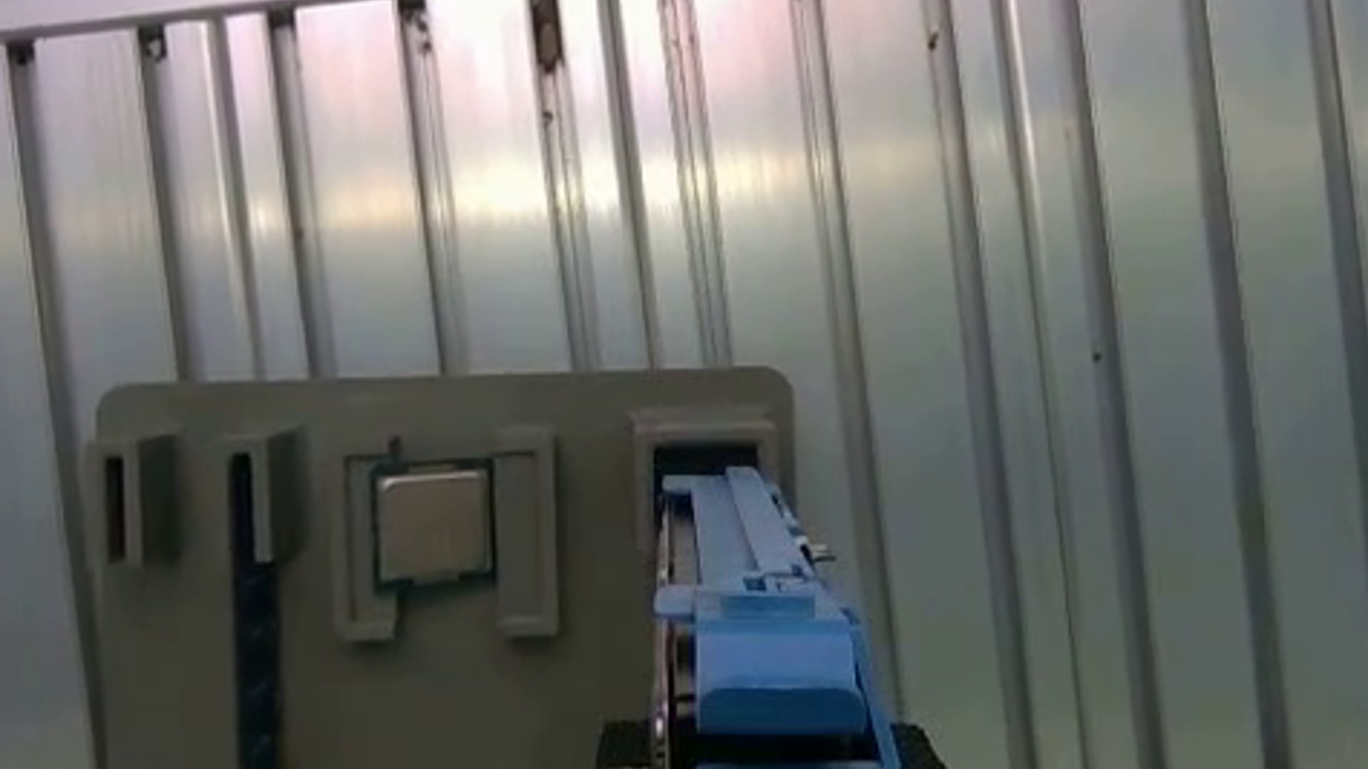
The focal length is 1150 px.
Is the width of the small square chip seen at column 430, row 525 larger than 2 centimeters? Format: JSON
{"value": true}
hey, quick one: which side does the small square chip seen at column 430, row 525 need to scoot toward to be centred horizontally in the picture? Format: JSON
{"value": "right"}
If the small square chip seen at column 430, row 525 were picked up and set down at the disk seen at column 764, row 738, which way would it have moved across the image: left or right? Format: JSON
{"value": "right"}
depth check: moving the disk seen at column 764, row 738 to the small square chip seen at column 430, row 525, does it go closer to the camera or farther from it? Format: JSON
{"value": "farther"}
